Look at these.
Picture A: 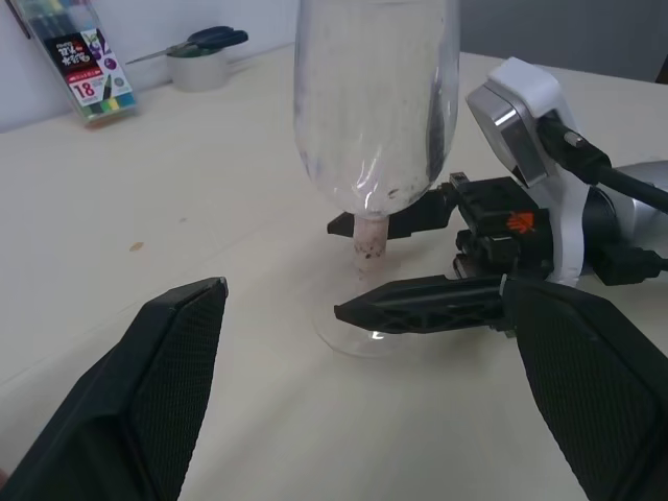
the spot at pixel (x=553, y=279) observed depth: 18.3 cm.
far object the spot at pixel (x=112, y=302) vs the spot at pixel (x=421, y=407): The spot at pixel (x=112, y=302).
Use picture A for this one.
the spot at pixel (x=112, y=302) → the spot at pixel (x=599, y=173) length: 27.7 cm.
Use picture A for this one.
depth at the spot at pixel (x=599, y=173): 13.4 cm.
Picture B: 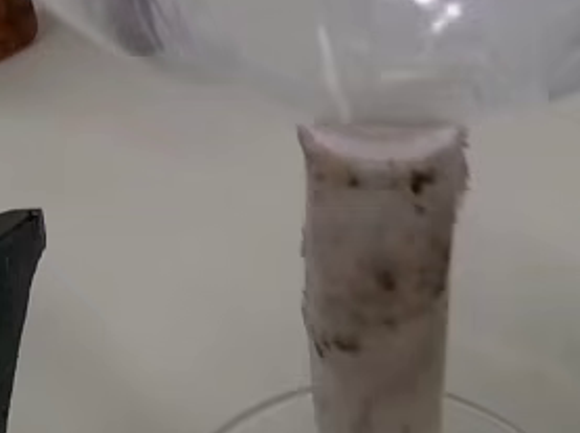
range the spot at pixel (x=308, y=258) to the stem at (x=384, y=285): 0.8 cm.
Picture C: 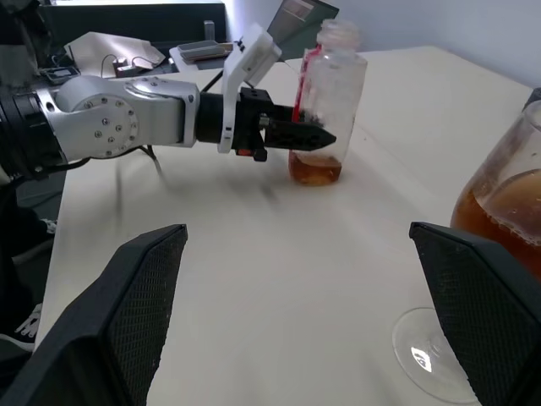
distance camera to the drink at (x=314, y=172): 36.6 cm.
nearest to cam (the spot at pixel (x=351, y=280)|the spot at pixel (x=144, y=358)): The spot at pixel (x=144, y=358).
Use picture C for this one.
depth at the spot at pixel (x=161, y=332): 8.0 cm.
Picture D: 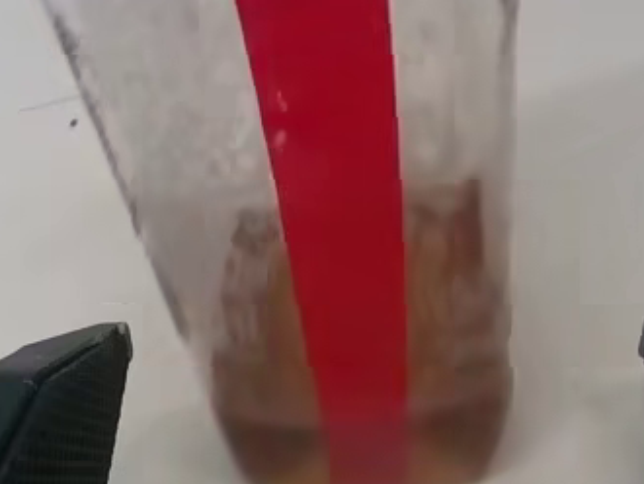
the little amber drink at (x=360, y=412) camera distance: 10.6 cm.
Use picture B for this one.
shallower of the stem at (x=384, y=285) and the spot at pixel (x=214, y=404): The stem at (x=384, y=285).
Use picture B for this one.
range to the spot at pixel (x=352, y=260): 8.2 cm.
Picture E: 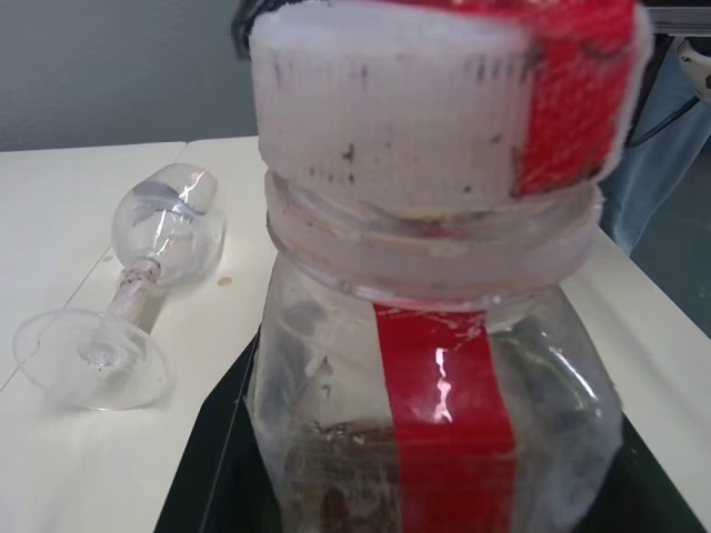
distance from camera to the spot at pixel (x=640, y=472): 6.3 cm.
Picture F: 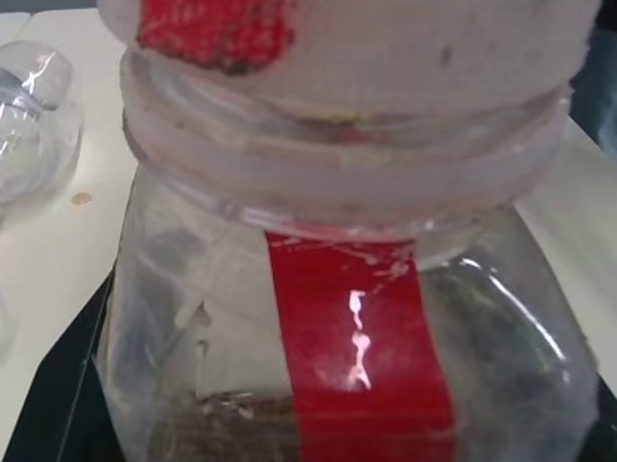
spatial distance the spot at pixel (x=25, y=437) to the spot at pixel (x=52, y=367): 0.8 cm.
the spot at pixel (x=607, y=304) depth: 25.9 cm.
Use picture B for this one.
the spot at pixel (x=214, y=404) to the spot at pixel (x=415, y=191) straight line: 7.5 cm.
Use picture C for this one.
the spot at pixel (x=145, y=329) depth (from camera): 7.0 cm.
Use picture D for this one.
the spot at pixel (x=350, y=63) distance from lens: 7.6 cm.
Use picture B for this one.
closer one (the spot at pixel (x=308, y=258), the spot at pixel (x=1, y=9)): The spot at pixel (x=308, y=258).
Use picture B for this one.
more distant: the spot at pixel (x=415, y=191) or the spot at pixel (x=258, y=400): The spot at pixel (x=258, y=400).
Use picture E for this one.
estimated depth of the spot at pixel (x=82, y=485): 19.8 cm.
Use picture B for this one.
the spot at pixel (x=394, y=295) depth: 8.4 cm.
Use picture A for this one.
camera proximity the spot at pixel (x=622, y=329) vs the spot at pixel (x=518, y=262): The spot at pixel (x=622, y=329).
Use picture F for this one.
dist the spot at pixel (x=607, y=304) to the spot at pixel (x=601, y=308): 0.4 cm.
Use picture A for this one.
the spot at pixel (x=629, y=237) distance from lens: 18.6 cm.
